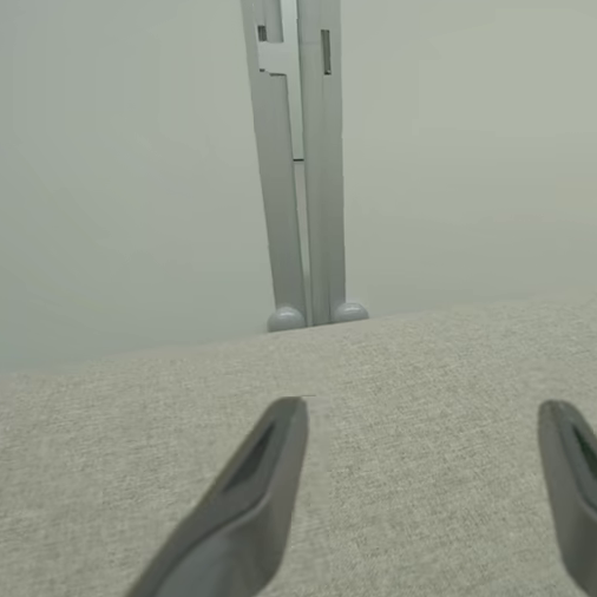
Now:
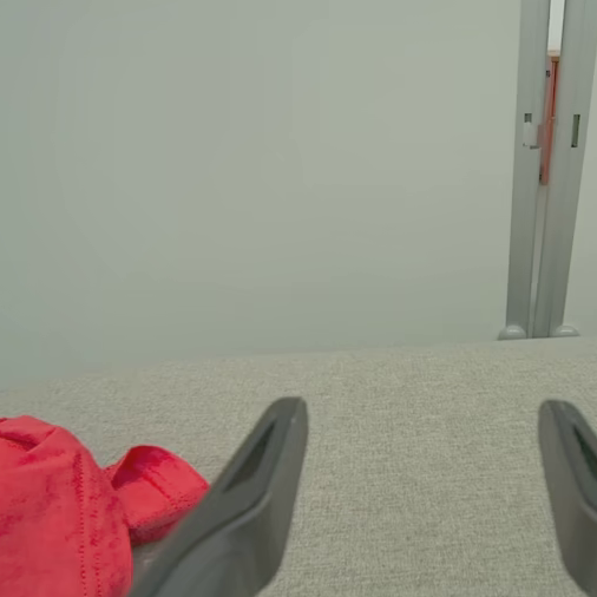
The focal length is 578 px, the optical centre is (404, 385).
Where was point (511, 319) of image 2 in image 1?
[281, 299]
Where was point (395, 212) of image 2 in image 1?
[95, 165]
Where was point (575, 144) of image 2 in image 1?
[328, 70]
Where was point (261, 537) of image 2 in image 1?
on the gripper
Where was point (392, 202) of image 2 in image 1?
[87, 150]
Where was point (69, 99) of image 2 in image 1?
out of view
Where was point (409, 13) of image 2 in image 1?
out of view
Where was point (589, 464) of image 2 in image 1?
on the gripper
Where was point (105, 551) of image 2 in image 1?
out of view
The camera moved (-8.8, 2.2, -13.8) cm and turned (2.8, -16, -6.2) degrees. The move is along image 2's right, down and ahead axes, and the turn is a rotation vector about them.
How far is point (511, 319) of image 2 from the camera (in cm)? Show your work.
Same point in image 1: (281, 299)
Lens distortion: small
Corrected for the turn = (281, 299) rotated by (-2.8, 16, 6.2) degrees = (452, 325)
Parallax in x = 452 - 511 = -59 px
Pixels from centre = 452 - 404 = 48 px
Depth = (focal length * move right - pixels from centre * move ahead) / parallax = (578 * (-8.8) - 48 * (-13.8)) / (-59) = (-5086.4 - (-662.4)) / (-59) = -4424 / (-59) = 75.0 cm
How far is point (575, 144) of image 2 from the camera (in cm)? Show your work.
Same point in image 1: (328, 70)
Lens distortion: small
Corrected for the turn = (328, 70) rotated by (-2.8, 16, 6.2) degrees = (523, 105)
Parallax in x = 523 - 575 = -52 px
Pixels from centre = 523 - 404 = 119 px
Depth = (focal length * move right - pixels from centre * move ahead) / parallax = (578 * (-8.8) - 119 * (-13.8)) / (-52) = (-5086.4 - (-1642.2)) / (-52) = -3444.2 / (-52) = 66.2 cm
